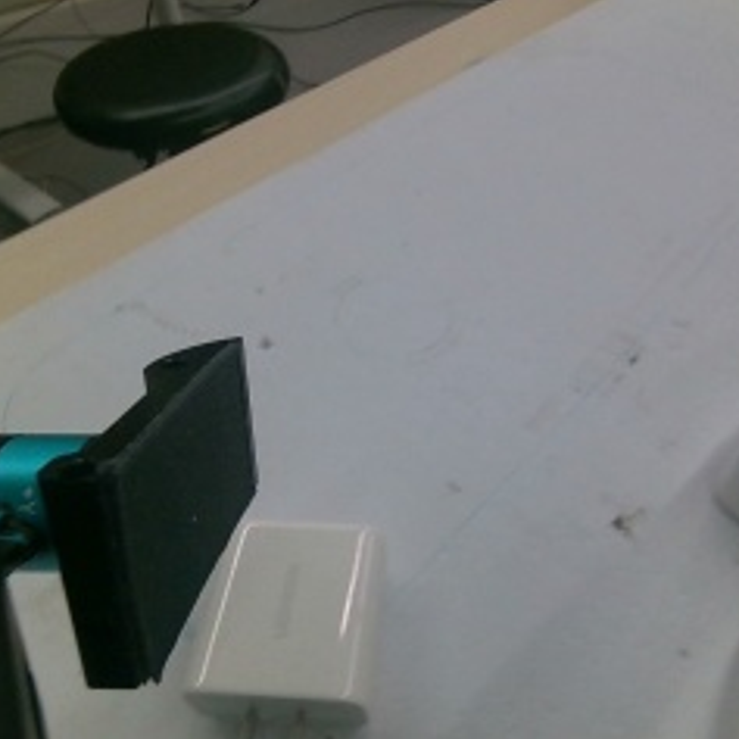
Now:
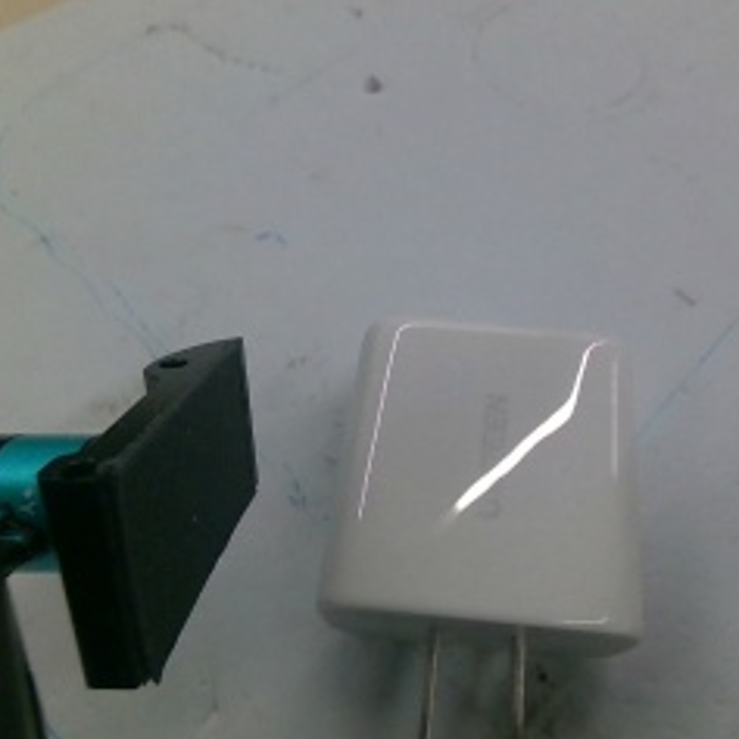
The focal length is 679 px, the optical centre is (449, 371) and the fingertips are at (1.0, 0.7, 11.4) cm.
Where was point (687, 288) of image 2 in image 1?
[456, 480]
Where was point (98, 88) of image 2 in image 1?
[79, 355]
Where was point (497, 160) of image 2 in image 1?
[342, 395]
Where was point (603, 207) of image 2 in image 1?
[409, 425]
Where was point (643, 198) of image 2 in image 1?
[436, 417]
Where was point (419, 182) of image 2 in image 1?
[289, 413]
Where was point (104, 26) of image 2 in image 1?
[87, 307]
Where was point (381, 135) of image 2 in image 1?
[267, 382]
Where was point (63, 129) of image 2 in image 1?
[54, 386]
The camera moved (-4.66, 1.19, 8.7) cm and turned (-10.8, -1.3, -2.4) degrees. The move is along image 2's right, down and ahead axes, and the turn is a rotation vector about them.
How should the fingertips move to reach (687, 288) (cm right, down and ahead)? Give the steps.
Match in image 1: (456, 480)
Lens distortion: small
Without the rotation = (456, 480) rotated by (10.8, 1.3, 2.4) degrees = (469, 352)
Disparity in x = 469 − 687 = -218 px
Pixels from centre = 469 − 449 = 20 px
Depth = (focal length × move right − pixels from centre × move ahead) ÷ disparity = (679 × (-4.66) − 20 × 8.7) ÷ (-218) = (-3164.14 − 174) ÷ (-218) = -3338.14 ÷ (-218) = 15.3 cm
Right of the camera = (x − centre x) × depth ÷ focal length = (687 − 449) × 15.3 ÷ 679 = 5.4 cm
Down from the camera = (y − centre y) × depth ÷ focal length = (288 − 371) × 15.3 ÷ 679 = -1.9 cm
Offset = (right, down, depth) − fingertips = (5.4, -1.9, 15.3) − (1.0, 0.7, 11.4) = (4.4, -2.6, 3.9) cm
Would closing now pinch that exact spot? no
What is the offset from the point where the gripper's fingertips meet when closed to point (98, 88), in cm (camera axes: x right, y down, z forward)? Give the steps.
Match in image 1: (79, 355)
Lens distortion: small
Without the rotation = (79, 355) rotated by (10.8, 1.3, 2.4) degrees = (94, 210)
Disparity in y = 210 − 88 = 122 px
Pixels from centre = 210 − 371 = -161 px
Depth = (focal length × move down − pixels from centre × move ahead) ÷ disparity = (679 × 1.19 − (-161) × 8.7) ÷ 122 = (808.01 − (-1400.7)) ÷ 122 = 2208.71 ÷ 122 = 18.1 cm
Right of the camera ≈ -9.5 cm
Down from the camera ≈ -7.6 cm
Offset = (right, down, depth) − fingertips = (-9.5, -7.6, 18.1) − (1.0, 0.7, 11.4) = (-10.5, -8.3, 6.7) cm
Would closing now pinch that exact spot? no
